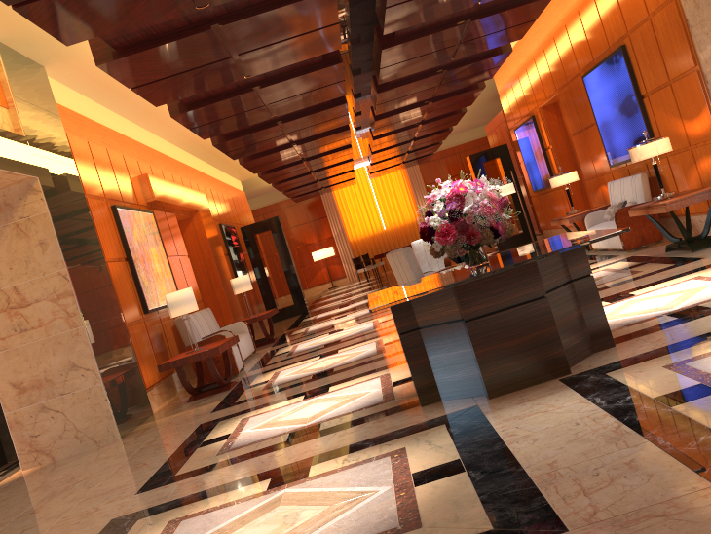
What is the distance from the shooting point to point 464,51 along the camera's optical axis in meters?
11.9

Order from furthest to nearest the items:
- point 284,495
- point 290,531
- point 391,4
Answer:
point 391,4
point 284,495
point 290,531

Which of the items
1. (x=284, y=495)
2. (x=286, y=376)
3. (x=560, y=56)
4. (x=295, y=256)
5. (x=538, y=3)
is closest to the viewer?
(x=284, y=495)

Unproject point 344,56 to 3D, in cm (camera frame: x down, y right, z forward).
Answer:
(-342, -18, 1394)

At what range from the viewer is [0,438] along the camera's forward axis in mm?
9678

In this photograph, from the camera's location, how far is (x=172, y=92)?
911cm

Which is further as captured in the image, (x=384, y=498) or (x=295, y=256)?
(x=295, y=256)

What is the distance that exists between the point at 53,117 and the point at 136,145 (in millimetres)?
4101

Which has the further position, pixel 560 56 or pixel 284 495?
pixel 560 56

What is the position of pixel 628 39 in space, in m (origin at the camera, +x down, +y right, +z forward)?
(-2.87, 3.45, 10.84)

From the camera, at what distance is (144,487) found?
585 centimetres

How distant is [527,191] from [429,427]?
18.9 m

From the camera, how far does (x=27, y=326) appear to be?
28.2 ft

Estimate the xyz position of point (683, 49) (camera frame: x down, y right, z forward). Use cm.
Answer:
(-238, 358, 939)

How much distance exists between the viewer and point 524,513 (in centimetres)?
317

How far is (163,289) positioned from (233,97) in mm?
3249

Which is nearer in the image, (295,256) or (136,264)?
(136,264)

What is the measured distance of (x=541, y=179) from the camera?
58.4 feet

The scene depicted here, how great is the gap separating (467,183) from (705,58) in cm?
476

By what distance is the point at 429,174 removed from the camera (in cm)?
3276

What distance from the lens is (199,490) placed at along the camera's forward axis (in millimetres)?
5236

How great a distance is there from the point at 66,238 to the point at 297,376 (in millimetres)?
2789

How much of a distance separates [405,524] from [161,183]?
11.1 metres
